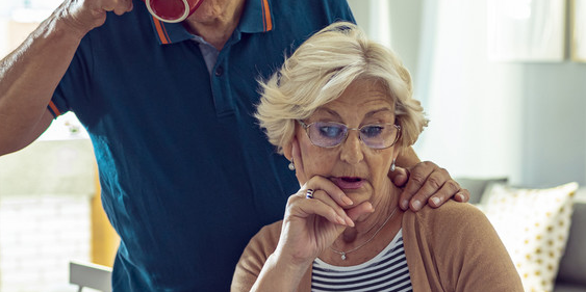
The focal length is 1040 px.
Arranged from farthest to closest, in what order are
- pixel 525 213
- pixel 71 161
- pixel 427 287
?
pixel 71 161
pixel 525 213
pixel 427 287

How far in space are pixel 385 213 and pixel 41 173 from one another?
3798 millimetres

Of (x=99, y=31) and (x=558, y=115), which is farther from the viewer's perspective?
(x=558, y=115)

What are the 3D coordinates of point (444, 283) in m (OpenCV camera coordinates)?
(0.22, 0.20, 1.50)

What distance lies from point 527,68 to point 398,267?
11.4ft

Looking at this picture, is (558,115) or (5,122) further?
(558,115)

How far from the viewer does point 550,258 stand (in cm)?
423

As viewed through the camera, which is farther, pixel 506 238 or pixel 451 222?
pixel 506 238

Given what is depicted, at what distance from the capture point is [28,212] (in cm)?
515

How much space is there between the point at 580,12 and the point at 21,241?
287cm

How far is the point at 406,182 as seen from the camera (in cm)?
158

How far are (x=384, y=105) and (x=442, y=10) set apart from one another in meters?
3.82

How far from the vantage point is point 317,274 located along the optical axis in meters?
1.56

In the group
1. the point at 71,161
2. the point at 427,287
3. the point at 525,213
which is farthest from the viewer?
the point at 71,161

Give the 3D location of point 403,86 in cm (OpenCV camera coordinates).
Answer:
(16, -9, 153)

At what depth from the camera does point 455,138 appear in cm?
522

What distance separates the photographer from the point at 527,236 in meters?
4.27

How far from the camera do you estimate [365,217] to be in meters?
1.58

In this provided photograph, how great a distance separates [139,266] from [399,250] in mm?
425

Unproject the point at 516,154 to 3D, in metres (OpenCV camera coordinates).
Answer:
(1.07, 0.04, 4.90)

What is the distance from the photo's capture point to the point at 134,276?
170 cm

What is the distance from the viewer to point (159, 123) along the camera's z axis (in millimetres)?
1603

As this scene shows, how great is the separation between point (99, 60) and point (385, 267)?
53cm
